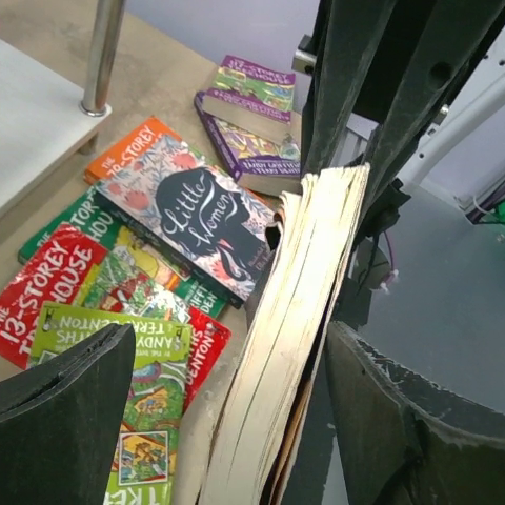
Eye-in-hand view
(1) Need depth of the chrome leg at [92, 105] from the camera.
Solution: 20.1 inches.
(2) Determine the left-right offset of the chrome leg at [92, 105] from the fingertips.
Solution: Left by 6.8 inches.
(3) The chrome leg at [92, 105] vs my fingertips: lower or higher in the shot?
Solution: Higher.
